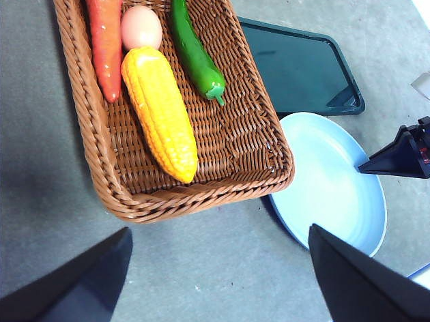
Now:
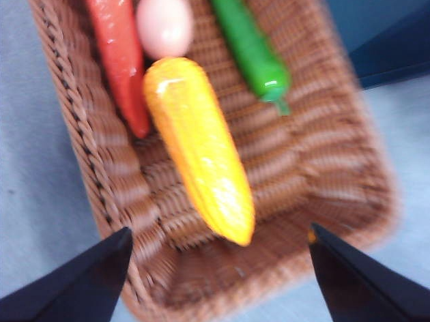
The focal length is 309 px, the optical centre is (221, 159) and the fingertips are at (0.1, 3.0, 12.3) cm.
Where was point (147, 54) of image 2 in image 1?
[124, 48]
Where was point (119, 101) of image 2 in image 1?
[101, 71]
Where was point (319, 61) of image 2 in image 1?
[245, 76]
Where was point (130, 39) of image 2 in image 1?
[116, 31]
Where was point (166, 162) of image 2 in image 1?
[128, 126]
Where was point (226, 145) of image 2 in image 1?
[183, 109]
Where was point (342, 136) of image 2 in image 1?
[259, 125]
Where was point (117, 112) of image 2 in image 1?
[97, 79]
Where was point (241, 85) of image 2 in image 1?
[191, 88]
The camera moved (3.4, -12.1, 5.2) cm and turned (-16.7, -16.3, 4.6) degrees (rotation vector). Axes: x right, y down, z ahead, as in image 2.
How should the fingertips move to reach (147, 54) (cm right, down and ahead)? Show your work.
Match in image 1: (124, 48)
Lens distortion: small
Corrected for the turn = (124, 48) rotated by (16.7, 16.3, -4.6) degrees = (194, -53)
Shift in y = -53 - 54 = -107 px
Pixels from centre = -53 - 159 = -212 px
Depth = (focal length · move down - pixels from centre · move ahead) / shift = (309 · (-12.1) - (-212) · 5.2) / (-107) = (-3738.9 - (-1102.4)) / (-107) = -2636.5 / (-107) = 24.6 cm
Right of the camera = (x - centre x) · depth / focal length = (147 - 221) · 24.6 / 309 = -5.9 cm
Down from the camera = (y - centre y) · depth / focal length = (54 - 159) · 24.6 / 309 = -8.4 cm
From the fingertips = (right, down, depth) - fingertips = (-5.9, -8.4, 24.6) - (0.1, 3.0, 12.3) = (-6.0, -11.4, 12.3) cm
Between the fingers? no
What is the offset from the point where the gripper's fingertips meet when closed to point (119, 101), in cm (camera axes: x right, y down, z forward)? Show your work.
Match in image 1: (101, 71)
Lens distortion: small
Corrected for the turn = (101, 71) rotated by (16.7, 16.3, -4.6) degrees = (175, -20)
Shift in y = -20 - 101 = -121 px
Pixels from centre = -20 - 159 = -179 px
Depth = (focal length · move down - pixels from centre · move ahead) / shift = (309 · (-12.1) - (-179) · 5.2) / (-121) = (-3738.9 - (-930.8)) / (-121) = -2808.1 / (-121) = 23.2 cm
Right of the camera = (x - centre x) · depth / focal length = (119 - 221) · 23.2 / 309 = -7.7 cm
Down from the camera = (y - centre y) · depth / focal length = (101 - 159) · 23.2 / 309 = -4.4 cm
From the fingertips = (right, down, depth) - fingertips = (-7.7, -4.4, 23.2) - (0.1, 3.0, 12.3) = (-7.8, -7.4, 10.9) cm
Between the fingers? no
